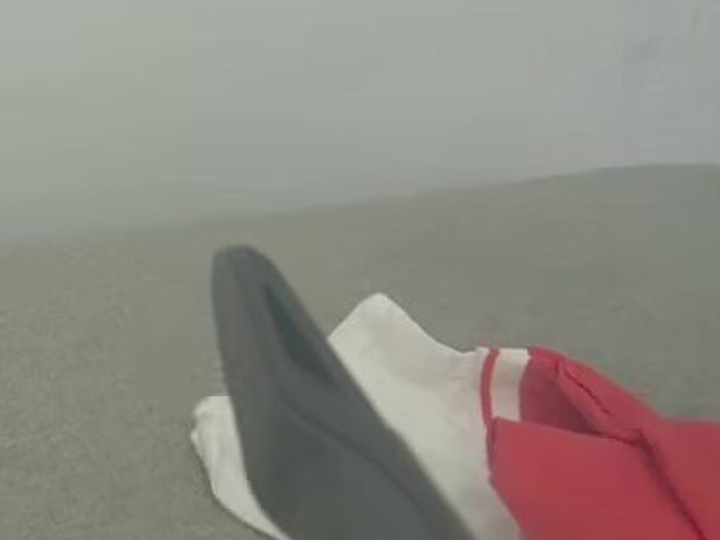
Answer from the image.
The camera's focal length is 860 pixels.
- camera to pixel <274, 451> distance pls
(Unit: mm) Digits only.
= 85
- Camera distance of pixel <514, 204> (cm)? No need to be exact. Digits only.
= 60
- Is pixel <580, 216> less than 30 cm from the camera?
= No
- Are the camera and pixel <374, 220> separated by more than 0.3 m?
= Yes
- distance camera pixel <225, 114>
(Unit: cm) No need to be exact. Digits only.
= 67
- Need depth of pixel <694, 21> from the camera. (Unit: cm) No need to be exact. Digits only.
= 89
